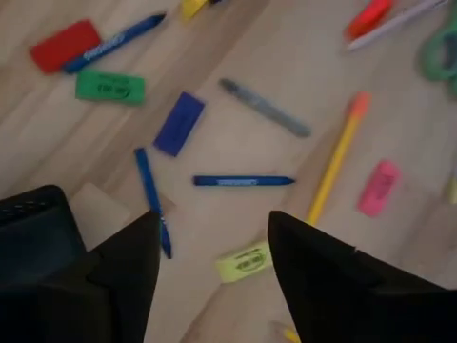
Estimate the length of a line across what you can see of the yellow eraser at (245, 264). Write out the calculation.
True span ≈ 2.2 cm
Opposite edges: (239, 250), (250, 274)
Apparent span = sqrt((250 - 239)^2 + (274 - 250)^2) = 26 px
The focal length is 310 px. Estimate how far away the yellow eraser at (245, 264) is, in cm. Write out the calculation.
Depth = focal length * true span / apparent span = 310 * 2.2 / 26 = 26.2 cm
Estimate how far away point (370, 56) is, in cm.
27.8
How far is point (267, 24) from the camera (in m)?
0.255
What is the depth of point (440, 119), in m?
0.297
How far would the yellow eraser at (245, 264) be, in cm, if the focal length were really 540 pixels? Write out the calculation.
Depth = focal length * true span / apparent span = 540 * 2.2 / 26 = 45.7 cm
